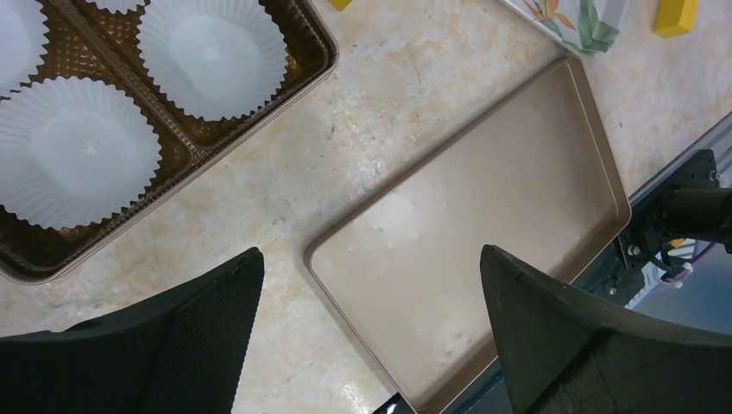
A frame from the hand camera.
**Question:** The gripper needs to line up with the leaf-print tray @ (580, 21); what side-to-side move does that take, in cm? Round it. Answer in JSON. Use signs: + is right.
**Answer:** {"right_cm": 21}

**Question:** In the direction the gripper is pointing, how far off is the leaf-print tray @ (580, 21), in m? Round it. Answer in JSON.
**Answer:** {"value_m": 0.29}

